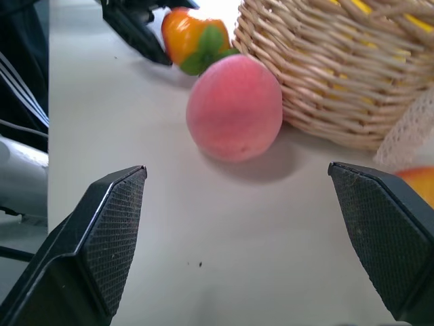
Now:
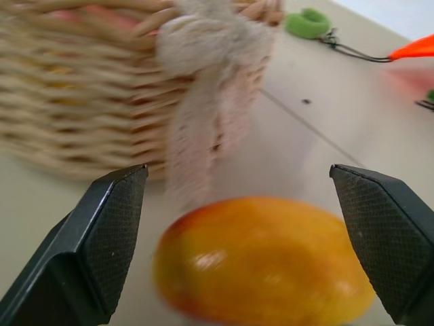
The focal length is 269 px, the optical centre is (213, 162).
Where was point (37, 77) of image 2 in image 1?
[334, 58]
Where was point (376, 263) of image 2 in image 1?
on the gripper
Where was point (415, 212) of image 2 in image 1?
on the gripper
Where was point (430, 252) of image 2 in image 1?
on the gripper
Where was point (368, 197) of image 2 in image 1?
on the gripper
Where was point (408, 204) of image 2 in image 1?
on the gripper
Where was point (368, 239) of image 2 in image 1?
on the gripper
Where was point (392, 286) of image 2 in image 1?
on the gripper
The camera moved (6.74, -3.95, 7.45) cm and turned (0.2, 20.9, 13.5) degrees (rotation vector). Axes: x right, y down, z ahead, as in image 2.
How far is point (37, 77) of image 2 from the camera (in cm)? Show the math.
Same point in image 1: (334, 58)
Lens distortion: small
Without the rotation = (334, 58) rotated by (-0.2, -20.9, -13.5) degrees = (205, 54)
Parallax in x = 205 - 37 = 168 px
Pixels from centre = 205 - 213 = -8 px
Depth = (focal length * move right - pixels from centre * move ahead) / parallax = (269 * 6.74 - (-8) * 7.45) / 168 = (1813.06 - (-59.6)) / 168 = 1872.66 / 168 = 11.1 cm
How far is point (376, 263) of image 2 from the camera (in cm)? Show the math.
Same point in image 1: it moves with the camera, so can't triangulate
Depth ~ 7.4 cm
